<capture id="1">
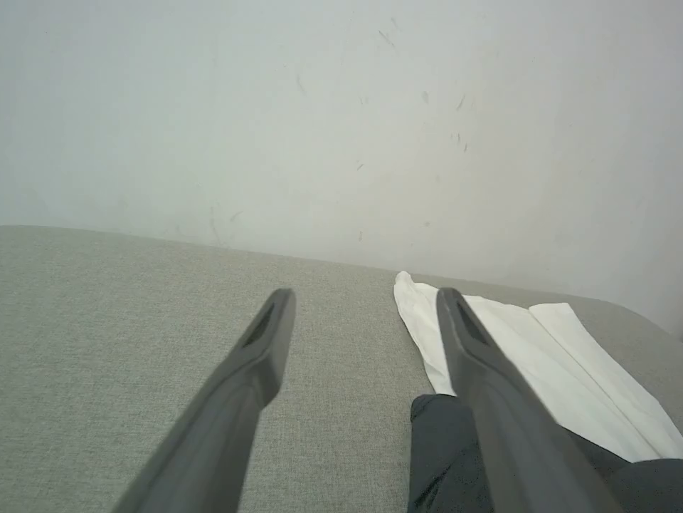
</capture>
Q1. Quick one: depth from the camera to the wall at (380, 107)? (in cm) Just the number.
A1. 56.4

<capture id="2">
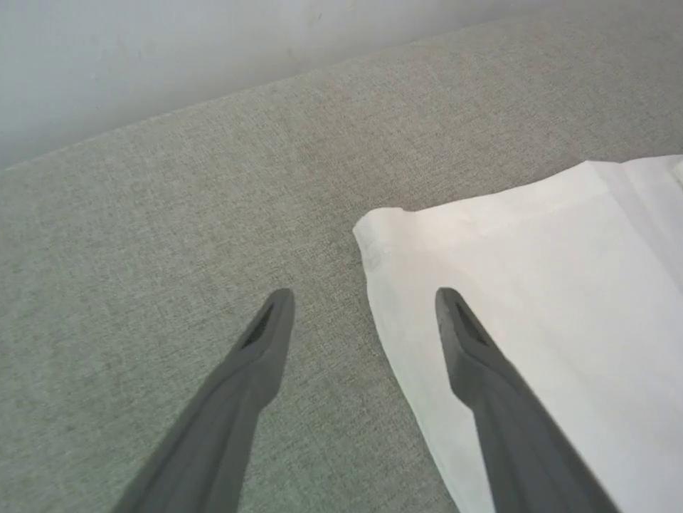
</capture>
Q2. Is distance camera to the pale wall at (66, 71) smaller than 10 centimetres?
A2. No.

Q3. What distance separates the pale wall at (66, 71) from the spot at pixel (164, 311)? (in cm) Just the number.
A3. 20.6

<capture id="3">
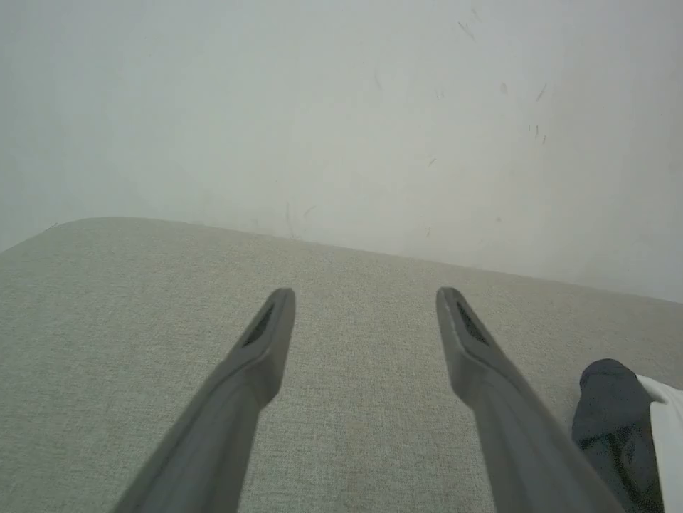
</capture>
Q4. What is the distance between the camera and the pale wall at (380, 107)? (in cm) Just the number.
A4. 55.4

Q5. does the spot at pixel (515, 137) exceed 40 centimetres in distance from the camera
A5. Yes.

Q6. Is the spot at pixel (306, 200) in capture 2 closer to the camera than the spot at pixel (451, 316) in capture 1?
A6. No.

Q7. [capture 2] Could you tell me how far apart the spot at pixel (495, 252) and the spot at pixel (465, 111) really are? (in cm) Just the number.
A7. 9.4

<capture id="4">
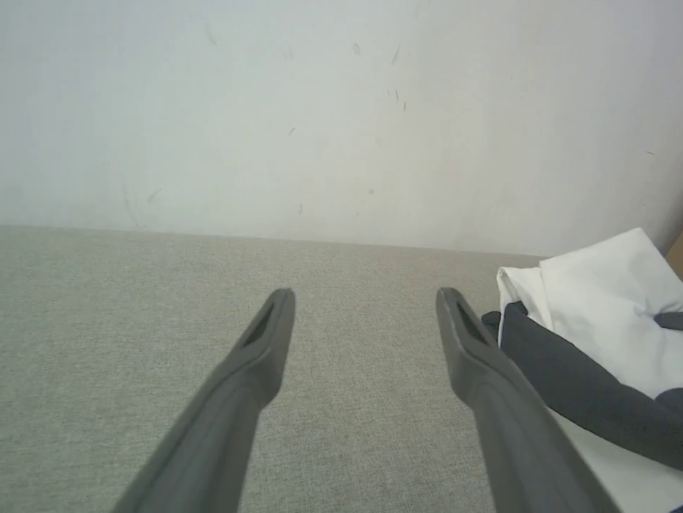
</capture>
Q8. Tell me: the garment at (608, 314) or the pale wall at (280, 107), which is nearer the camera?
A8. garment

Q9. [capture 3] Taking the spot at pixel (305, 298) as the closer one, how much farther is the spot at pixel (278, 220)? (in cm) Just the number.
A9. 30.0

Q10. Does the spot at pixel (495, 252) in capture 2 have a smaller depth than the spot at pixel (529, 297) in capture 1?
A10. Yes.

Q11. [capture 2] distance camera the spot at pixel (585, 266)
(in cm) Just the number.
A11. 16.4

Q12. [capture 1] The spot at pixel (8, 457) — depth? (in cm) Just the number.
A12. 20.6

